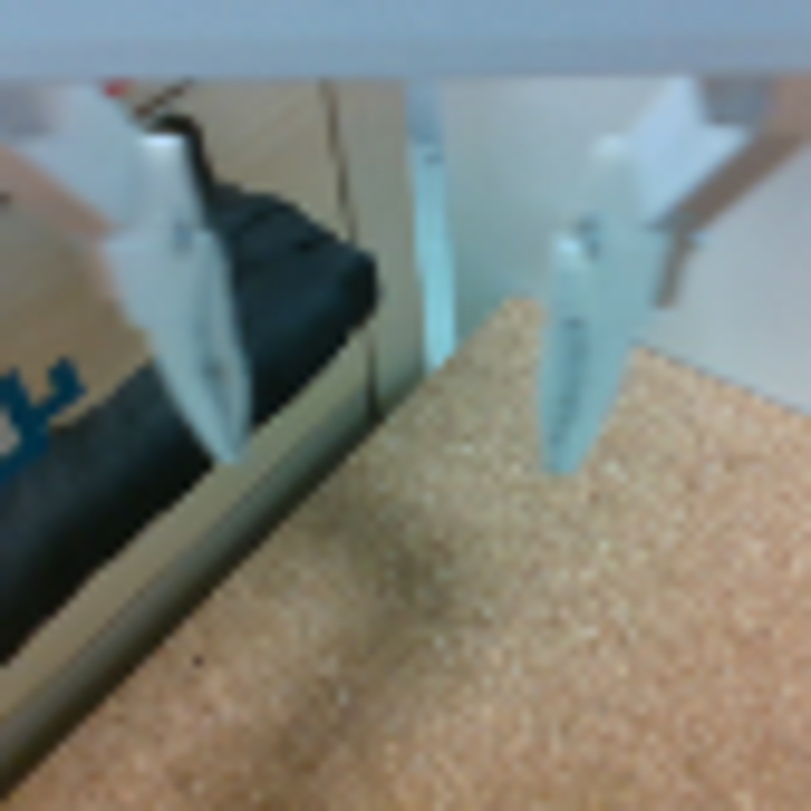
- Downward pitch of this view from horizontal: 48 degrees
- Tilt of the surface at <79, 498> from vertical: 43 degrees
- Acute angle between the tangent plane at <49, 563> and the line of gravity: 20 degrees
